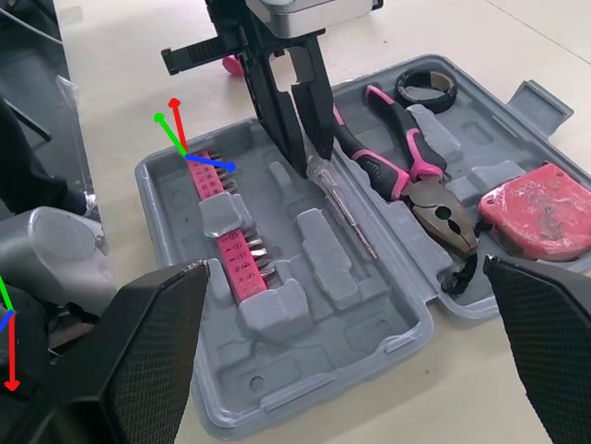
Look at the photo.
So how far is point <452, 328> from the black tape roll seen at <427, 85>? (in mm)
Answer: 195 mm
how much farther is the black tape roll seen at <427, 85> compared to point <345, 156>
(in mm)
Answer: 45 mm
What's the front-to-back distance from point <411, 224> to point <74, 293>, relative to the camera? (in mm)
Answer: 120 mm
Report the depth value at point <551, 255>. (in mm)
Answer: 208 mm
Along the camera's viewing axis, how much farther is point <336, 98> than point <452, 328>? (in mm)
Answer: 100 mm
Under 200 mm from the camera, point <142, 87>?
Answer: No
